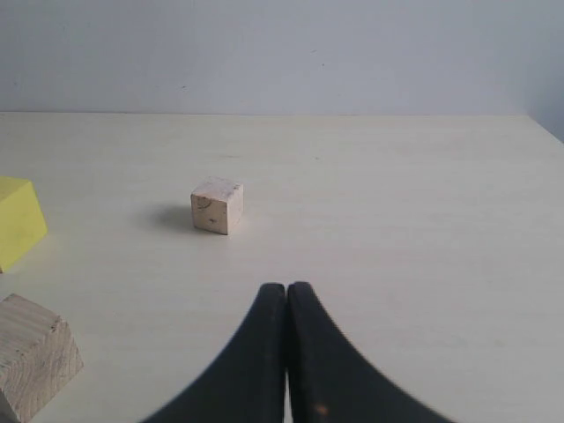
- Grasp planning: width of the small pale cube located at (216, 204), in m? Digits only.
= 0.052
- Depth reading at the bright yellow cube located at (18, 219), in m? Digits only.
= 0.394
